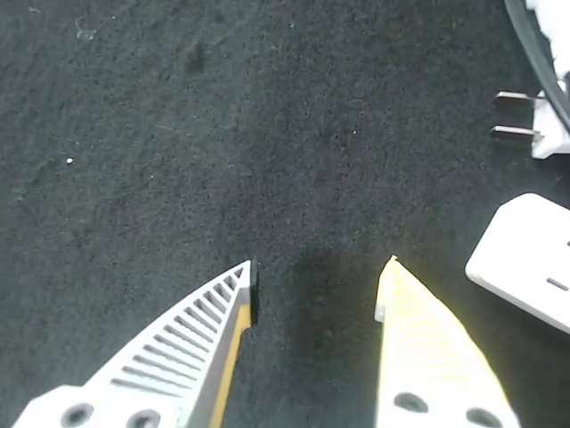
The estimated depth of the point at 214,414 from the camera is 87 millimetres.
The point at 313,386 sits 130 millimetres from the camera.
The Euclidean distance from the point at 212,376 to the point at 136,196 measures 83 millimetres.
